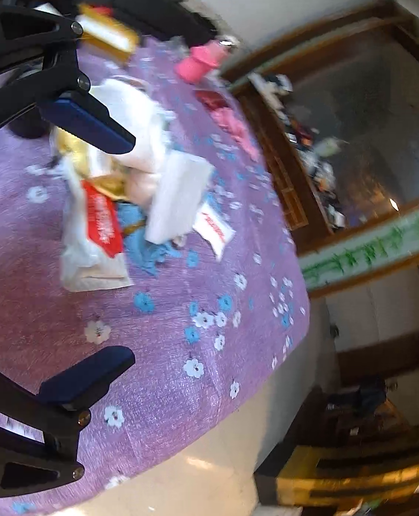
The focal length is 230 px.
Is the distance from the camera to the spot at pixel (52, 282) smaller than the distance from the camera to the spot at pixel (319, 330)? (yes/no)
Yes

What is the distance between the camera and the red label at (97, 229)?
Roughly 0.153 metres

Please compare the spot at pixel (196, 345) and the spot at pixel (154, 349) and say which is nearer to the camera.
The spot at pixel (154, 349)

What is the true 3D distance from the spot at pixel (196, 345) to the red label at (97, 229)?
Roughly 0.169 metres

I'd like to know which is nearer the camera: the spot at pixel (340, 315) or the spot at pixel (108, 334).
The spot at pixel (108, 334)

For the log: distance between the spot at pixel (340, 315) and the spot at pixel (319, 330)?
Roughly 0.885 metres

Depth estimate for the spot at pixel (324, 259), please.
Roughly 1.229 metres

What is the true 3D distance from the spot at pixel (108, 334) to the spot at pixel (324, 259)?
Roughly 1.302 metres

